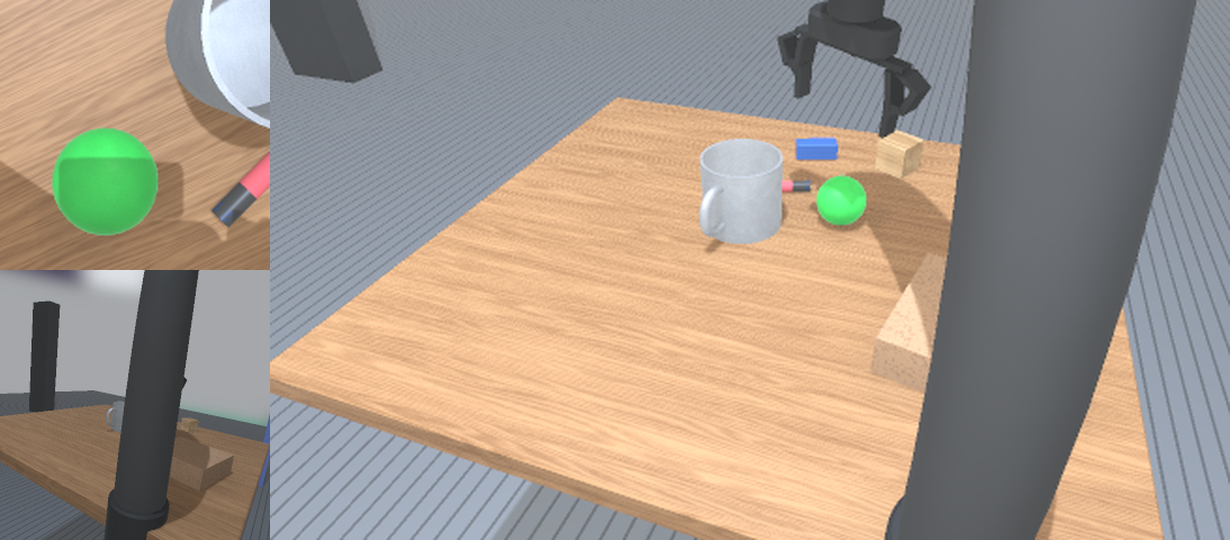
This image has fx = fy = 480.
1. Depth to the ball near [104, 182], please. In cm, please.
23.0 cm.
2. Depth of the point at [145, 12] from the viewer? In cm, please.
27.5 cm.
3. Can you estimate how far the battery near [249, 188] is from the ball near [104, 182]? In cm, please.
9.8 cm.
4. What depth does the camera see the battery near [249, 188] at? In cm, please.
28.4 cm.
